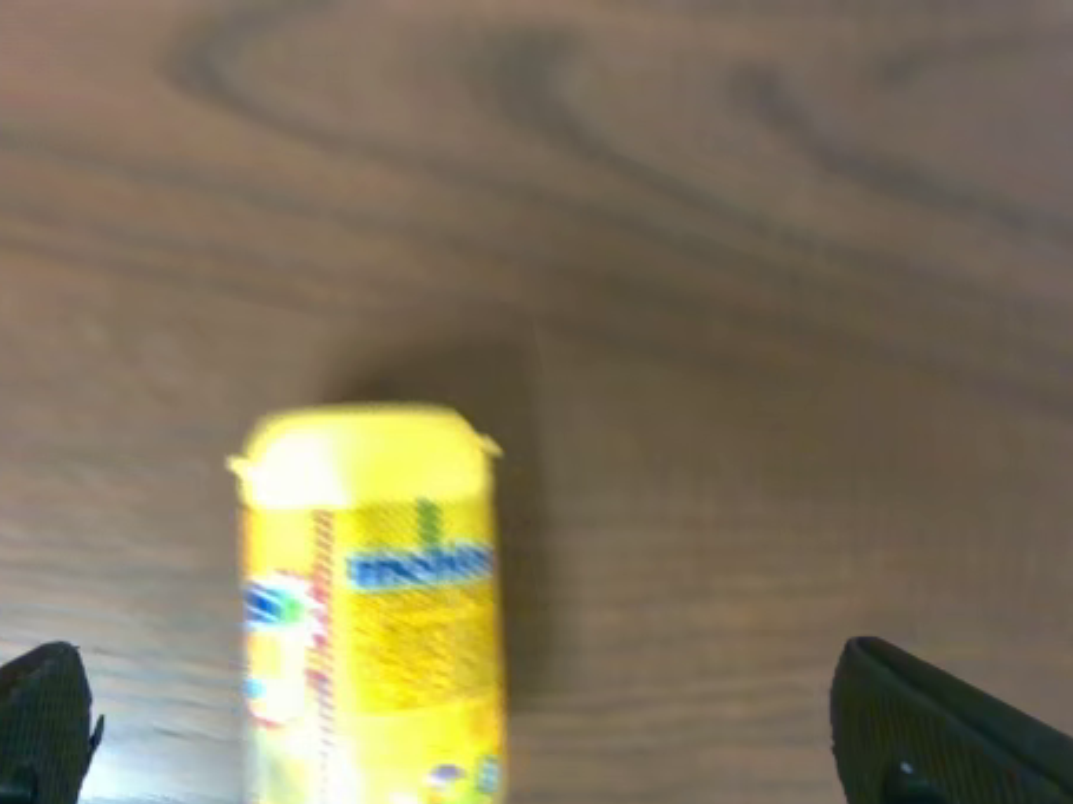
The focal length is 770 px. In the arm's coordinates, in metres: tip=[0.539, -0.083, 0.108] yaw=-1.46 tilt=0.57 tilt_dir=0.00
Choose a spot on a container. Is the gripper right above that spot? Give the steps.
Container: at (369, 534)
Spot straight below the gripper: (427, 635)
Error right in the picture ≈ -0.012 m
Error up in the picture ≈ 0.020 m
Picture right, in the arm's axes = (cos(yaw), sin(yaw)) = (cos(-1.46), sin(-1.46)) = (0.111, -0.994)
Picture up, in the arm's axes = (-sin(yaw), cos(yaw)) = (0.994, 0.111)
Move = error right * picture right + error up * picture up = -0.012 * (0.111, -0.994) + 0.020 * (0.994, 0.111) = (0.019, 0.014) m
Goal = tip + move = (0.539, -0.083) + (0.019, 0.014) = (0.558, -0.069) m
Length of the move = sqrt(0.019^2 + 0.014^2) = 0.024 m
Lined up (within 0.02 m)? 0.024 >= 0.02, so no
